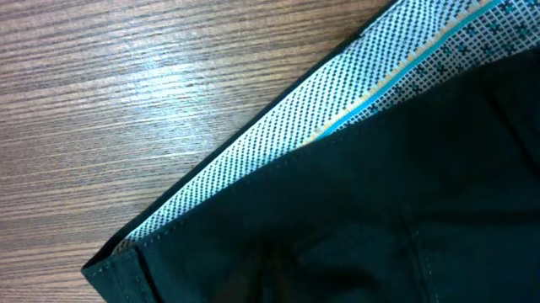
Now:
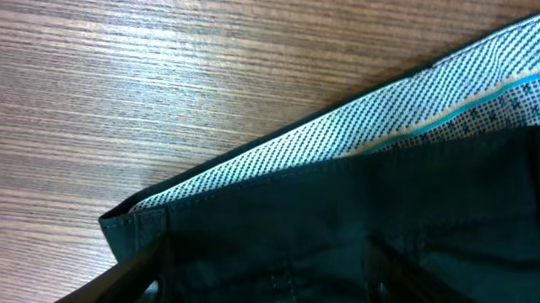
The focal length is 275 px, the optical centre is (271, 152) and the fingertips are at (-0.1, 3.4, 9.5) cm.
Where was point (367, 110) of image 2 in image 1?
[308, 97]
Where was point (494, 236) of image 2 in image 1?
[485, 191]
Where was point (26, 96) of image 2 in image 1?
[14, 166]
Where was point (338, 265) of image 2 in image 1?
[329, 256]
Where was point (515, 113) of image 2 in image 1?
[466, 58]
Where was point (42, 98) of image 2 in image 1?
[26, 164]
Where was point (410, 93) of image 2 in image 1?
[345, 69]
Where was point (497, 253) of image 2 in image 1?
[494, 209]
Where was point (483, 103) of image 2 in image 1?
[426, 58]
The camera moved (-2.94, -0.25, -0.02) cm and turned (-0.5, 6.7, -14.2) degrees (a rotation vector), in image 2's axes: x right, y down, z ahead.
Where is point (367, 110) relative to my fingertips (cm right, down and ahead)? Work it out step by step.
Match in image 1: (308, 97)
Lens distortion: small
With the camera's turn undone = (308, 97) rotated by (0.5, -6.7, 14.2) degrees = (288, 102)
Parallax in x = 288 - 367 = -79 px
Pixels from centre = 288 - 271 = 17 px
Depth = (focal length · move right - pixels from centre · move ahead) / parallax = (275 · (-2.94) - 17 · (-0.02)) / (-79) = (-808.5 - (-0.34)) / (-79) = -808.16 / (-79) = 10.2 cm
Right of the camera = (x - centre x) · depth / focal length = (367 - 271) · 10.2 / 275 = 3.6 cm
Down from the camera = (y - centre y) · depth / focal length = (110 - 152) · 10.2 / 275 = -1.6 cm
Offset = (right, down, depth) - fingertips = (3.6, -1.6, 10.2) - (-0.1, 3.4, 9.5) = (3.7, -5.0, 0.7) cm
Would closing now pinch that exact spot? no
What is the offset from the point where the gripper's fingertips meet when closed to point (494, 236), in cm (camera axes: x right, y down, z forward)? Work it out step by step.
Match in image 1: (485, 191)
Lens distortion: small
With the camera's turn undone = (485, 191) rotated by (0.5, -6.7, 14.2) degrees = (423, 229)
Parallax in x = 423 - 494 = -71 px
Pixels from centre = 423 - 271 = 152 px
Depth = (focal length · move right - pixels from centre · move ahead) / parallax = (275 · (-2.94) - 152 · (-0.02)) / (-71) = (-808.5 - (-3.04)) / (-71) = -805.46 / (-71) = 11.3 cm
Right of the camera = (x - centre x) · depth / focal length = (494 - 271) · 11.3 / 275 = 9.2 cm
Down from the camera = (y - centre y) · depth / focal length = (236 - 152) · 11.3 / 275 = 3.5 cm
Offset = (right, down, depth) - fingertips = (9.2, 3.5, 11.3) - (-0.1, 3.4, 9.5) = (9.3, 0.1, 1.8) cm
Would closing now pinch that exact spot? no
